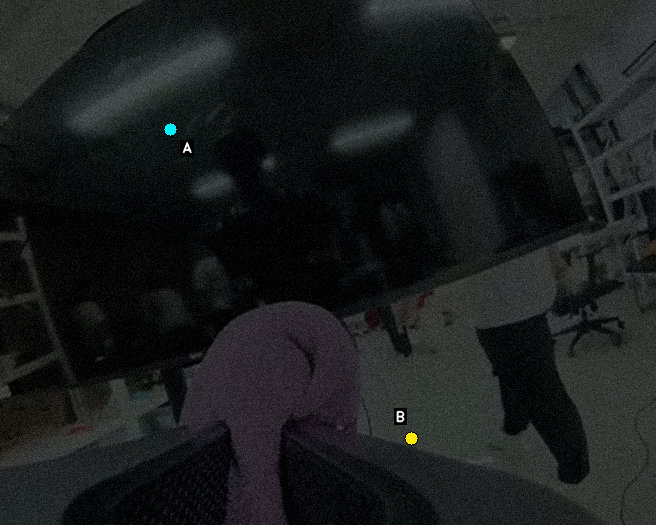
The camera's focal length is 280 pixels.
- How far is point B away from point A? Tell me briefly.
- That's roughly 202.0 cm.
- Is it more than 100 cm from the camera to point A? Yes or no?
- no
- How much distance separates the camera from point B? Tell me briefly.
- I'd estimate 165.7 cm.
